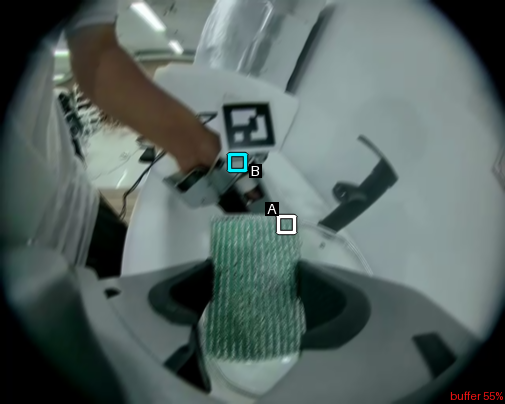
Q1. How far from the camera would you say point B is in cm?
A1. 12.3 cm

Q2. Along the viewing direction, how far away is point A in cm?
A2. 10.1 cm

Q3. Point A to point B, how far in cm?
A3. 8.0 cm

